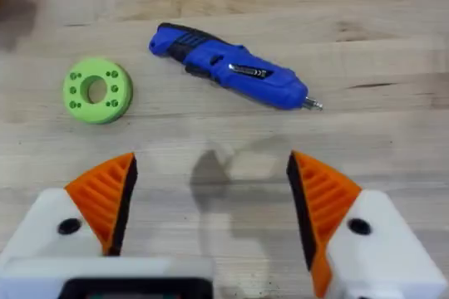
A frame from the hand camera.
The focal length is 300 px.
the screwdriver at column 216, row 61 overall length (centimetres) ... 22
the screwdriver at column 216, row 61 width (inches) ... 2
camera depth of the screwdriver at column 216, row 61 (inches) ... 14
